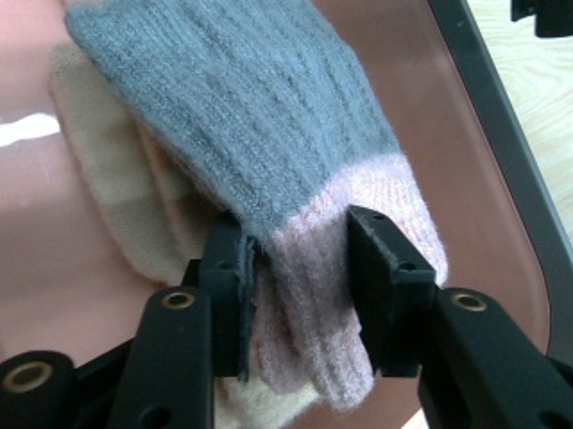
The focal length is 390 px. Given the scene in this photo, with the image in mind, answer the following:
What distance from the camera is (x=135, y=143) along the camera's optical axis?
15.9 centimetres

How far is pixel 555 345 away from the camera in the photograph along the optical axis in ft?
0.52

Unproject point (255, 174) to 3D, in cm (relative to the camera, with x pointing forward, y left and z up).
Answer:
(8.6, 0.7, 0.9)

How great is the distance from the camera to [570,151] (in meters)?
0.38

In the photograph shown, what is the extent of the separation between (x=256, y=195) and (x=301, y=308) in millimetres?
28

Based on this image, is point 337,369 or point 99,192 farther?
point 99,192

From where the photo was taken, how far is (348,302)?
9.6 centimetres

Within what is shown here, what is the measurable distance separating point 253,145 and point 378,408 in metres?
0.12

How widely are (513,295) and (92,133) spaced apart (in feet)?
0.62

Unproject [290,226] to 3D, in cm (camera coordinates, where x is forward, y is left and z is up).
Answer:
(8.7, -0.1, -0.3)

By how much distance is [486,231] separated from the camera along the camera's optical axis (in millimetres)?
172

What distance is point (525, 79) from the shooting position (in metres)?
0.36

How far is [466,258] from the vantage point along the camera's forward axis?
182 millimetres

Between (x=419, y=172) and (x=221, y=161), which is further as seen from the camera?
(x=419, y=172)

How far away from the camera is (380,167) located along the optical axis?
0.12 m

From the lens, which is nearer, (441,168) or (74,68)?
(74,68)

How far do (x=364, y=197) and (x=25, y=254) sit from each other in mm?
123
